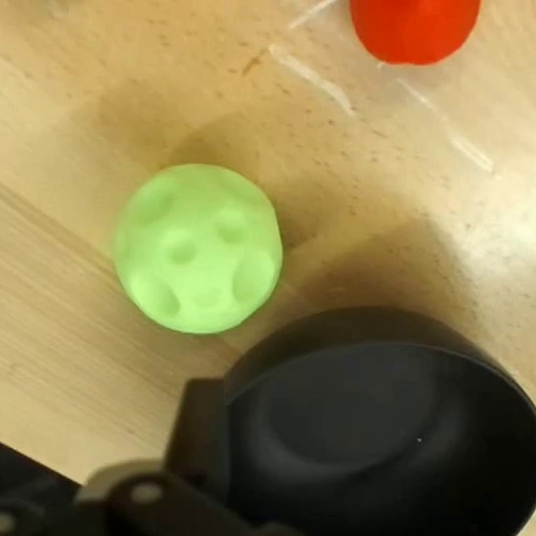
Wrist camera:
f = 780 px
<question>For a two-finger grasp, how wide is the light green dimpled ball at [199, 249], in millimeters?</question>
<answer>about 63 mm</answer>
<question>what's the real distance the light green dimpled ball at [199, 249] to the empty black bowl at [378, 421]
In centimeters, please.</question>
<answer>about 16.0 cm</answer>
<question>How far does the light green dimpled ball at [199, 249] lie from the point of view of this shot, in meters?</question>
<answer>about 0.277 m</answer>
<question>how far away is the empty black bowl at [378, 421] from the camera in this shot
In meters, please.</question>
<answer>about 0.403 m</answer>
